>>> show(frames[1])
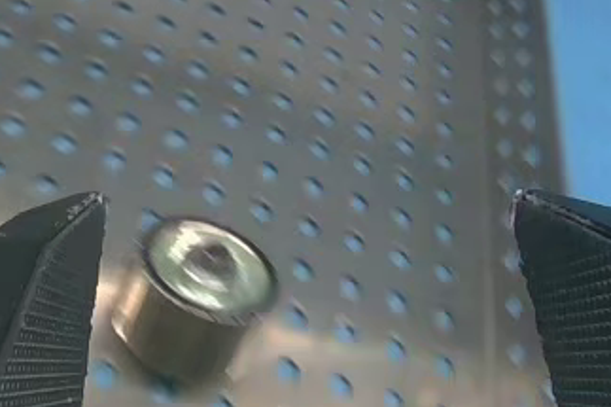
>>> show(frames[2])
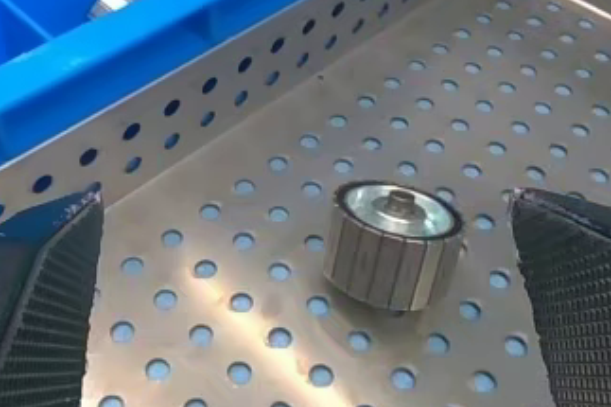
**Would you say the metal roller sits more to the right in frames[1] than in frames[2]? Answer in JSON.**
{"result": "no"}

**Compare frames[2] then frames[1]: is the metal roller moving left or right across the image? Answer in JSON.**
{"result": "left"}

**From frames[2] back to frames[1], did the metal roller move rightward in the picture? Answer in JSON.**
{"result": "no"}

